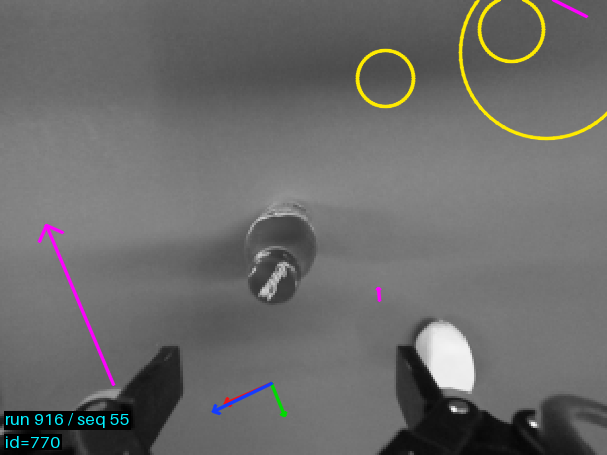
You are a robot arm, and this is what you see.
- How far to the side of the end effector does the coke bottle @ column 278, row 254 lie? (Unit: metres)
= left 0.006
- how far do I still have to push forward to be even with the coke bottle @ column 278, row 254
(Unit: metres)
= 0.048
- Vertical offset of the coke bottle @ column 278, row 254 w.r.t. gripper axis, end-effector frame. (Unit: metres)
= up 0.033
